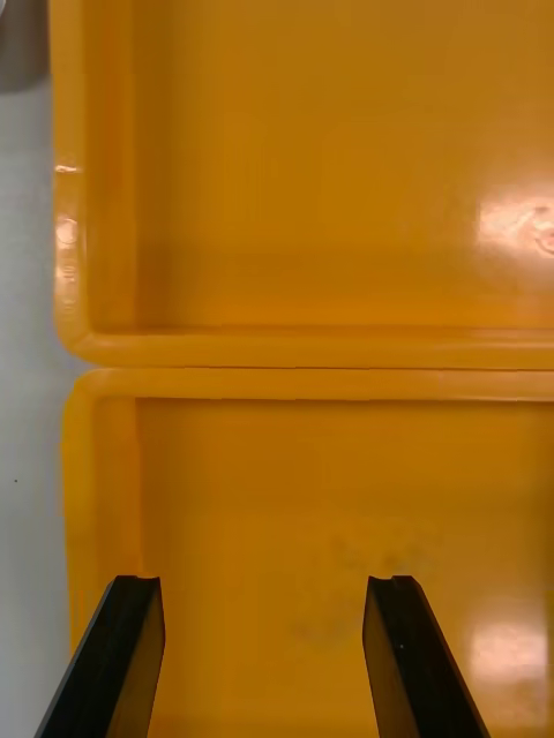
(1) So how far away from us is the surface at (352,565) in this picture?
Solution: 29.2 centimetres
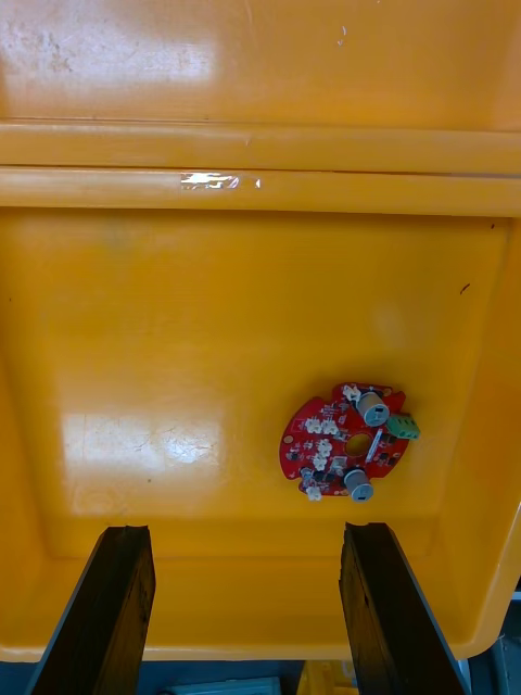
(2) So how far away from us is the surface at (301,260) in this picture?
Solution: 24.1 centimetres
